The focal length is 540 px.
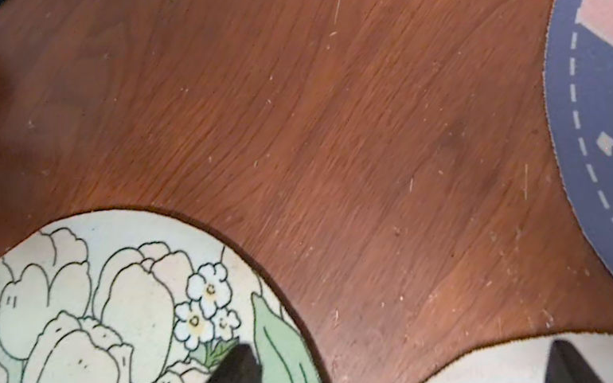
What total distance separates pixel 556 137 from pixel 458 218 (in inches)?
1.53

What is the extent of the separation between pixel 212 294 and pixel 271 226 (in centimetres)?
2.9

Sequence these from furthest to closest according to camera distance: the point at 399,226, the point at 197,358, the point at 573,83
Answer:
the point at 197,358, the point at 399,226, the point at 573,83

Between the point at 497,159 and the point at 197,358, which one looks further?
the point at 197,358

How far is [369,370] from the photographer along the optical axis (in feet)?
0.599

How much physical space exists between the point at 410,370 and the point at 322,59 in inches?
3.90

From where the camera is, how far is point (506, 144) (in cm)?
16.3

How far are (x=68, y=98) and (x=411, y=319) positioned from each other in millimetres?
159

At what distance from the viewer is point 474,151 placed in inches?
6.59

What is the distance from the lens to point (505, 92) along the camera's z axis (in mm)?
163

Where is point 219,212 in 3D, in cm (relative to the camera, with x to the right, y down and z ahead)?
(-2.9, 0.5, 20.6)

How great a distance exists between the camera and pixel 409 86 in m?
0.176

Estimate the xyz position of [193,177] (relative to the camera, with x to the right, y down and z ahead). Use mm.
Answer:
(-39, -7, 211)

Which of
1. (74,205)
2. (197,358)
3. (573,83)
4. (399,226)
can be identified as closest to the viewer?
(573,83)

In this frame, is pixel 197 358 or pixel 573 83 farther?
pixel 197 358

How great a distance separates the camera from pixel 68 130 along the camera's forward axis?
23.5cm

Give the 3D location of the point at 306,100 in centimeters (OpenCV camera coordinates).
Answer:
(0.1, -3.1, 19.2)

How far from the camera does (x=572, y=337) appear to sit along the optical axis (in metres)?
0.154

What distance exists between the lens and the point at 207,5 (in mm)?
210

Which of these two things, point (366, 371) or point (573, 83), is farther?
point (366, 371)

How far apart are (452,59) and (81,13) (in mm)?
158

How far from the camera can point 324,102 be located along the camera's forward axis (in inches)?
7.44

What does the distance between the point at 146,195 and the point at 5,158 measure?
7.0cm
